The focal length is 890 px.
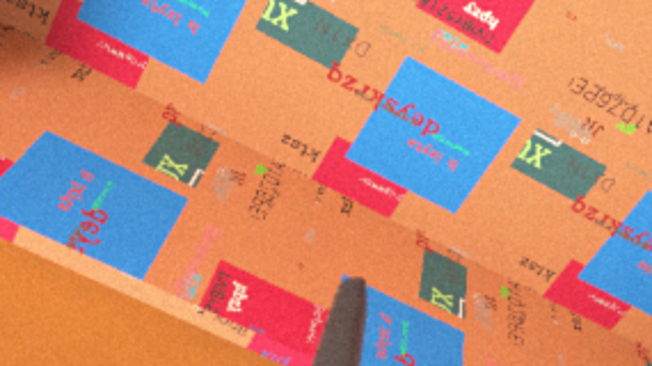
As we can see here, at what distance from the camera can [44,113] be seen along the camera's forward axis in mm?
245

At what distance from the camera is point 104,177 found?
23.6cm

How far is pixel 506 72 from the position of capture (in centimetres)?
24.8

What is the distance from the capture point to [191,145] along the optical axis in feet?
0.864

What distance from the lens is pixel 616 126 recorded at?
0.251m

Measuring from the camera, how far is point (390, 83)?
0.257 meters

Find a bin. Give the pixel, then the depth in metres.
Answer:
[493,44], 0.245 metres

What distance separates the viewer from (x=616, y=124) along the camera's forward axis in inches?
9.88
